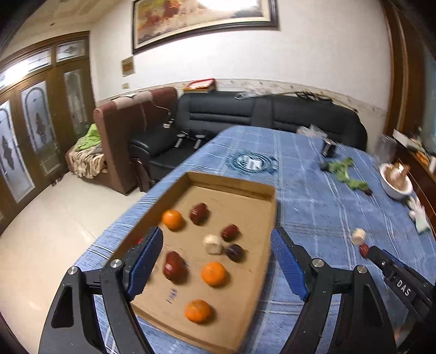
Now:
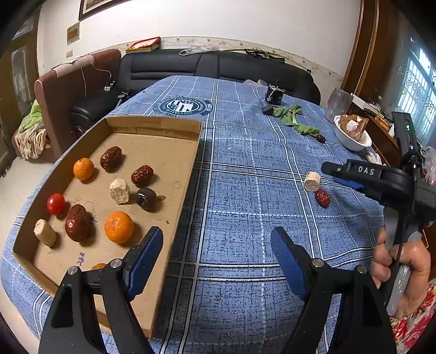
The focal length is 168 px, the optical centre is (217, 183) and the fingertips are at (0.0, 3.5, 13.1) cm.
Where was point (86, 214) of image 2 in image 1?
[180, 259]
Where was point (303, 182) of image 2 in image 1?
[351, 238]
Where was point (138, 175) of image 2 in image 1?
[227, 233]
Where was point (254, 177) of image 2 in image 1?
[314, 236]
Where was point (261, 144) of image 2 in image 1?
[320, 204]
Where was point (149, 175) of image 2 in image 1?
[236, 233]
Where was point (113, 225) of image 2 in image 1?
[210, 272]
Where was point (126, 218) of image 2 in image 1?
[221, 267]
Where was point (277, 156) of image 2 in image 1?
[332, 215]
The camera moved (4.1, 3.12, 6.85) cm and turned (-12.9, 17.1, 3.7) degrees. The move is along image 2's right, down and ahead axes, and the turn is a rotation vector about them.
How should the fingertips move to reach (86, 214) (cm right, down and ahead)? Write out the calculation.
Match in image 1: (180, 259)
Lens distortion: too large to triangulate
Depth ~ 14.9 cm
Right of the camera ~ -15.2 cm
Down from the camera ~ 3.6 cm
From the fingertips = (right, down, depth) - fingertips = (-15.2, 3.6, 14.9) - (0.0, 3.5, 13.1) = (-15.2, 0.1, 1.8) cm
Would closing now pinch that exact spot? no
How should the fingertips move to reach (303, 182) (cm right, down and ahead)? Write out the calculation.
Match in image 1: (351, 238)
Lens distortion: too large to triangulate
Depth ~ 25.0 cm
Right of the camera ~ 14.2 cm
Down from the camera ~ -0.1 cm
From the fingertips = (right, down, depth) - fingertips = (14.2, -0.1, 25.0) - (0.0, 3.5, 13.1) = (14.2, -3.6, 11.9) cm
Would closing now pinch that exact spot? no
